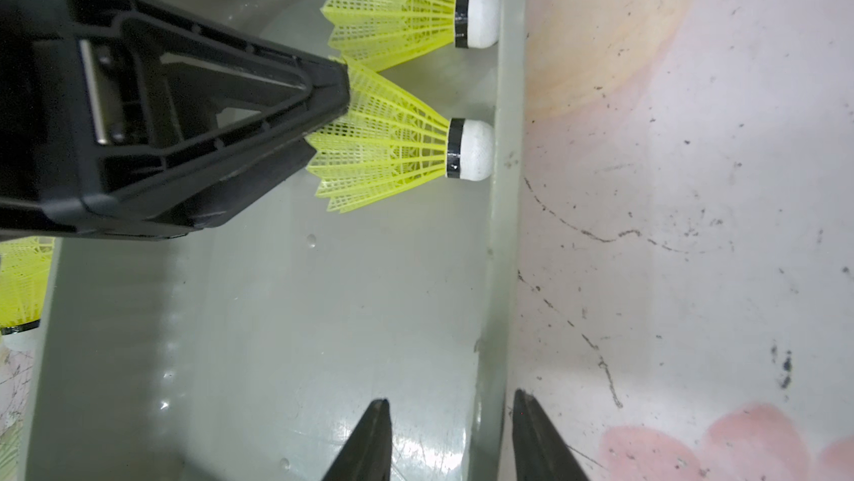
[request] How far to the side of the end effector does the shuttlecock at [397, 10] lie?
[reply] left: 2.4 cm
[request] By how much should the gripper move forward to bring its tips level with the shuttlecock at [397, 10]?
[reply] 11.1 cm
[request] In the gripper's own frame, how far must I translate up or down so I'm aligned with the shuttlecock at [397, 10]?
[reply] up: 10.0 cm
